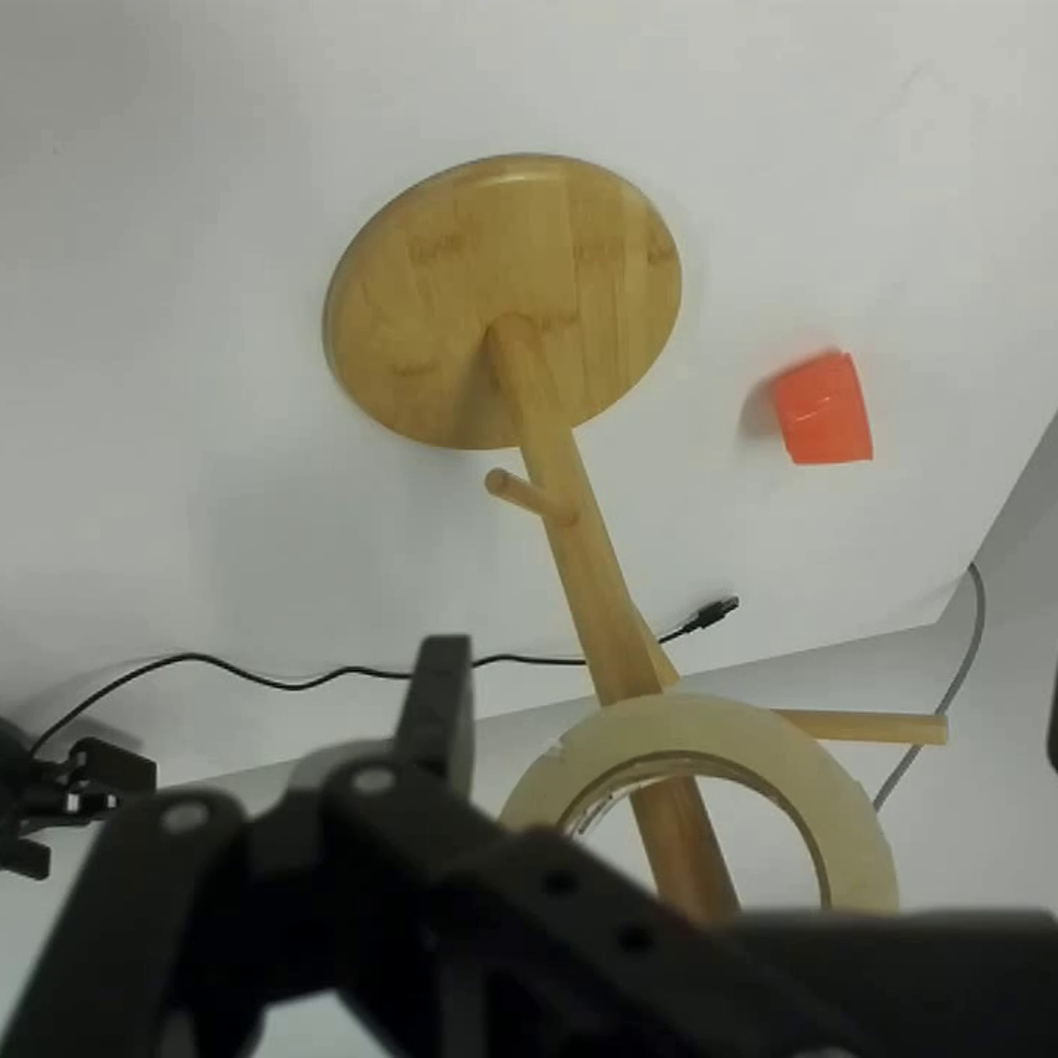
real distance the orange-red cup near (823, 407) to the post near (591, 565)	8.6 in
width of the orange-red cup in scene	1.8 in
